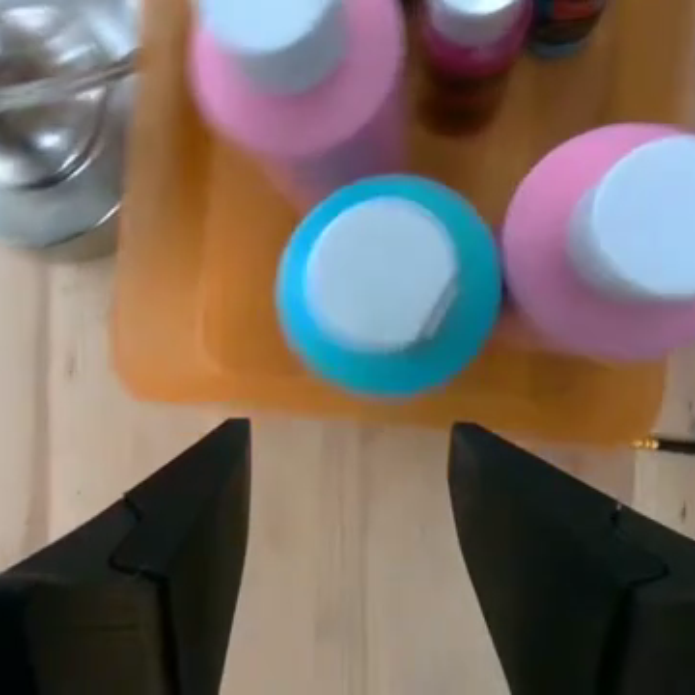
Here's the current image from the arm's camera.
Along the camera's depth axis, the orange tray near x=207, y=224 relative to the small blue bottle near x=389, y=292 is farther.
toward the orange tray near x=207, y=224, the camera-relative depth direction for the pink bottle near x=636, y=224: farther
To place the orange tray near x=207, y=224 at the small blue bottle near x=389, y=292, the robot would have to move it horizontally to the right in the image.
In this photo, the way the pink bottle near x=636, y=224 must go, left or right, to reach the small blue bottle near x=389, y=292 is left.
